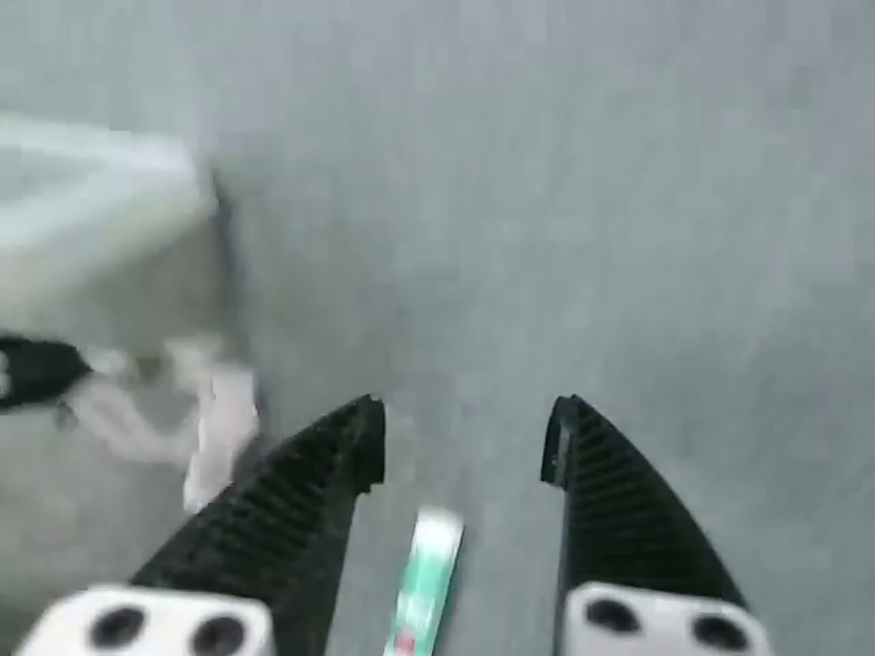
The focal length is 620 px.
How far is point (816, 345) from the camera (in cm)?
27.5
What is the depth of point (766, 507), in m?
0.27
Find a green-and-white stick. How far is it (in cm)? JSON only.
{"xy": [427, 576], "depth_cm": 26.9}
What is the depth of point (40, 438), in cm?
26.2
